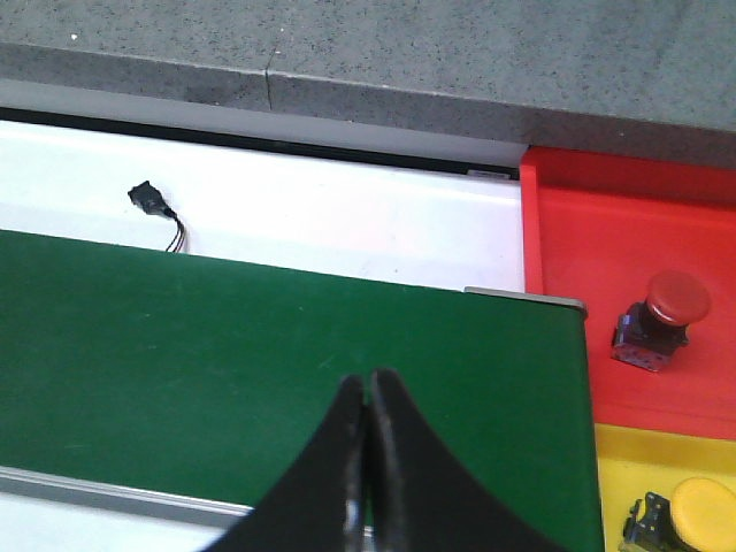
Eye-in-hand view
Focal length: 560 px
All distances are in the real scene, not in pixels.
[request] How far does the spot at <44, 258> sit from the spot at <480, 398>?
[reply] About 29.1 centimeters
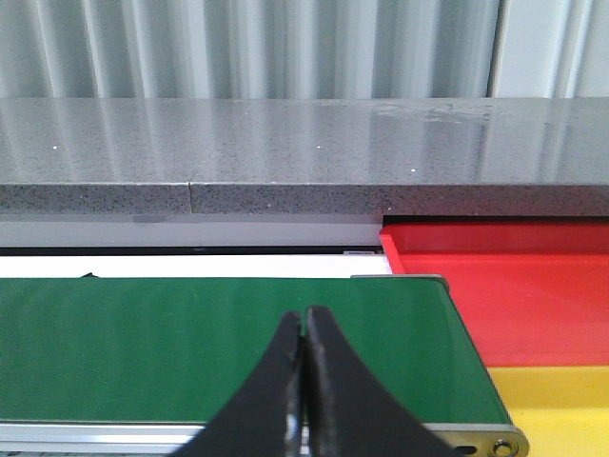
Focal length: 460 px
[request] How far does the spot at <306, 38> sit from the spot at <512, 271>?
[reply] About 66.5 centimeters
